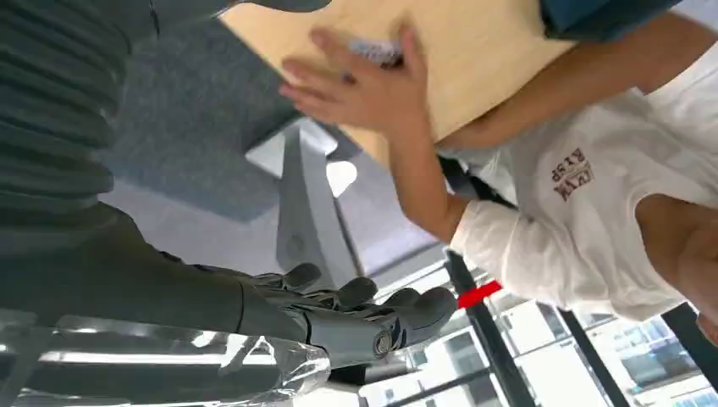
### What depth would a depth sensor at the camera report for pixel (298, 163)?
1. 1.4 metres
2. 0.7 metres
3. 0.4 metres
1

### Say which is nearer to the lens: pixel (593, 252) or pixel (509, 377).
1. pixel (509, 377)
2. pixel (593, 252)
2

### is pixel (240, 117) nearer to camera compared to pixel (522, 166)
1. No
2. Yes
1

